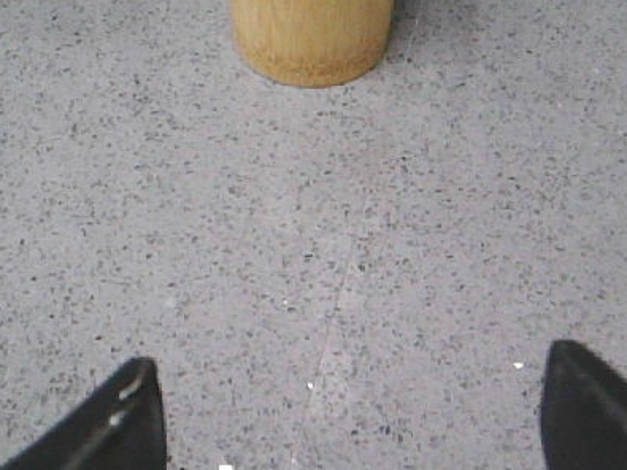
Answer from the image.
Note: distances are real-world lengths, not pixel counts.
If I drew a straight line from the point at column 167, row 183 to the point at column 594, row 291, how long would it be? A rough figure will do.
The distance separating the point at column 167, row 183 and the point at column 594, row 291 is roughly 18 cm.
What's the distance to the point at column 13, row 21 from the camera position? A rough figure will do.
The photo places the point at column 13, row 21 at a depth of 38 cm.
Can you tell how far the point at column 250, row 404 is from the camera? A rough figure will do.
The distance between the lens and the point at column 250, row 404 is 28 cm.
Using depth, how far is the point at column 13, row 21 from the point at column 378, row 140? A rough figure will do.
Going straight from the point at column 13, row 21 to the point at column 378, row 140 covers 19 cm.
